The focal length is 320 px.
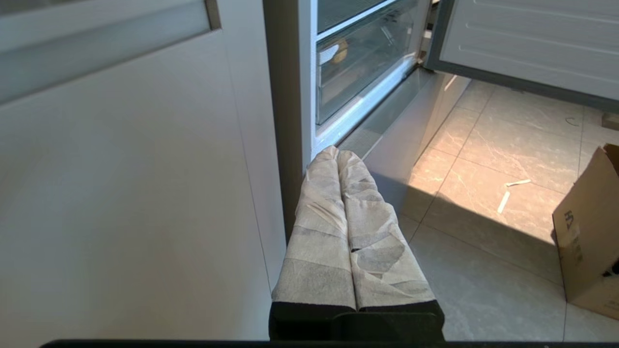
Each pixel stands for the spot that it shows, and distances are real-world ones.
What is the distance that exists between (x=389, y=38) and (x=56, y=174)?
2.164ft

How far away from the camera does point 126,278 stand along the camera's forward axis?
1.064 ft

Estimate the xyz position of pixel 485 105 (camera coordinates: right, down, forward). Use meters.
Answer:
(1.230, -0.497, 2.184)

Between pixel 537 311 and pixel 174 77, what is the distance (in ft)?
4.621

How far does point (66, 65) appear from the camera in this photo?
216 millimetres

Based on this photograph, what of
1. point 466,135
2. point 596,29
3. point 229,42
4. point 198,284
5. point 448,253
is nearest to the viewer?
point 229,42

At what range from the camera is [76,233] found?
0.856 ft

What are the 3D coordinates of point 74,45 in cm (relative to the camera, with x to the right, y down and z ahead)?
(-16.2, -9.1, 21.6)

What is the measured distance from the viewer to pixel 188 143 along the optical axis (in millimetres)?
327

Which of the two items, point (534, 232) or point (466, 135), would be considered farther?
point (466, 135)

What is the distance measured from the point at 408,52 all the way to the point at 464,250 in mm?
916

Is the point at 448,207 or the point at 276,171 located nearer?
the point at 276,171

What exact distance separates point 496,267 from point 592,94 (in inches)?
32.39

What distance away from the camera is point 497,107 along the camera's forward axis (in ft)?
7.095

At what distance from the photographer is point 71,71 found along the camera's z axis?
8.68 inches

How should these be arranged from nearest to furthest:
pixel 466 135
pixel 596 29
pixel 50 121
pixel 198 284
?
pixel 50 121 → pixel 198 284 → pixel 596 29 → pixel 466 135

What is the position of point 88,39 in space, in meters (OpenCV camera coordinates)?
(-0.157, -0.097, 0.222)

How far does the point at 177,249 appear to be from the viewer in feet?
1.225

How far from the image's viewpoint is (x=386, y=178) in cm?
79.9

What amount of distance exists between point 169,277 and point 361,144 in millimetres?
406

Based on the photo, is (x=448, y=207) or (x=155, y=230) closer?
(x=155, y=230)

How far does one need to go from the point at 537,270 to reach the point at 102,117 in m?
1.544

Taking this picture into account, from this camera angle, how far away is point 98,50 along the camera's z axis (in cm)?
23.0
